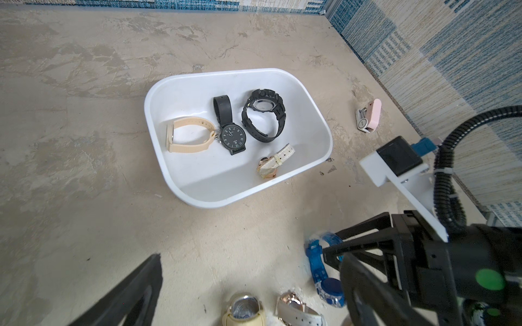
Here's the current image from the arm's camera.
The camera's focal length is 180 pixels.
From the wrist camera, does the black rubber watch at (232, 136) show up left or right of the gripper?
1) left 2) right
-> 1) left
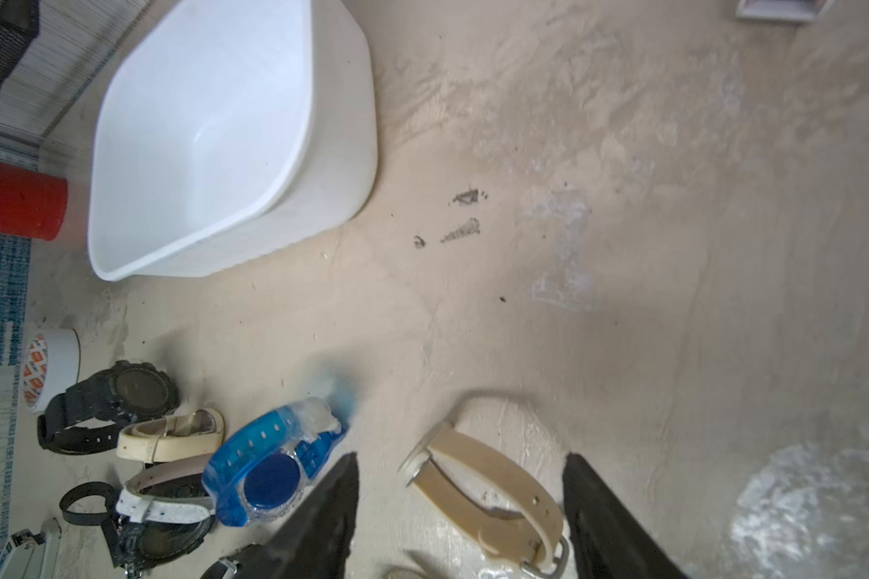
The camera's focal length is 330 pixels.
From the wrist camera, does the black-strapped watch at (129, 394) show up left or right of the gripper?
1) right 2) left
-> 2) left
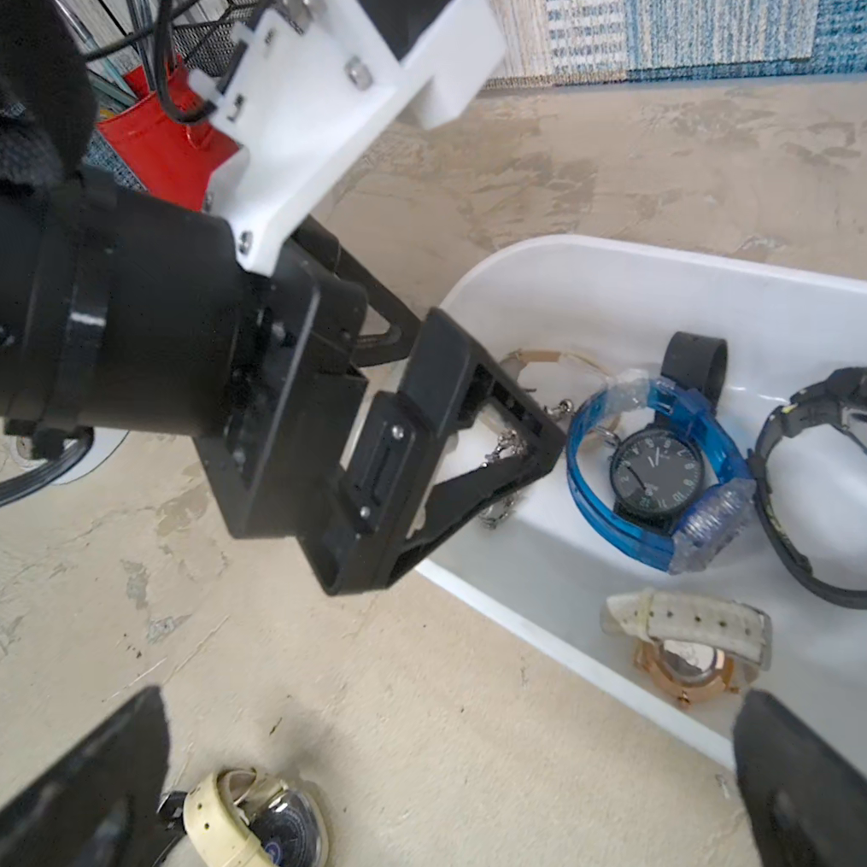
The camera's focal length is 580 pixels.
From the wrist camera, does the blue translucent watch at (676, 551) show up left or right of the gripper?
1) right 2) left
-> 1) right
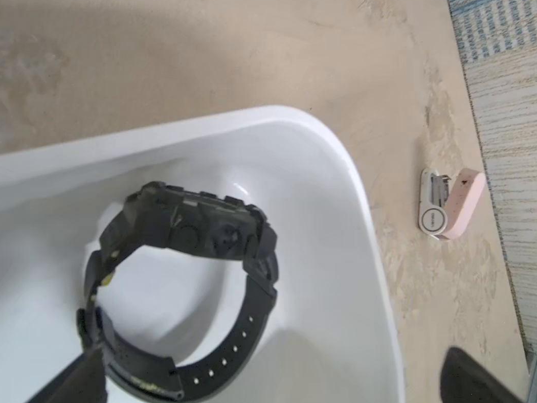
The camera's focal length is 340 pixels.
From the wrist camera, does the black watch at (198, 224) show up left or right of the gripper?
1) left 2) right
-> 1) left
